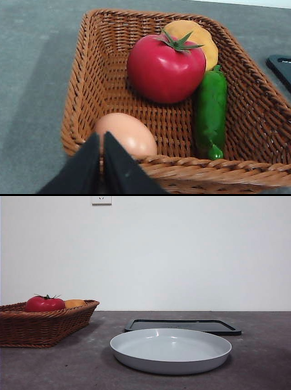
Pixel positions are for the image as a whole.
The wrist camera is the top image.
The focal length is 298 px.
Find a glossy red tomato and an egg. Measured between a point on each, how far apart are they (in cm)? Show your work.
Glossy red tomato: pixel (166, 69), depth: about 29.5 cm
Egg: pixel (126, 134), depth: about 23.8 cm
Offset in the image plane: about 6.8 cm
Depth offset = 29.5 - 23.8 = 5.7 cm
Distance = sqrt(offset in the image plane^2 + depth offset^2) = sqrt(6.8^2 + 5.7^2) = 8.9 cm
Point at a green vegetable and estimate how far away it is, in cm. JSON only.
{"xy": [211, 108], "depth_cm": 29.5}
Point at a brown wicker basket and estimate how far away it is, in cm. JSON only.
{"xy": [84, 76], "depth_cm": 28.2}
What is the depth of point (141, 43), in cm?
32.1
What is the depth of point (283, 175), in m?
0.20
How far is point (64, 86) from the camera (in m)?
0.37
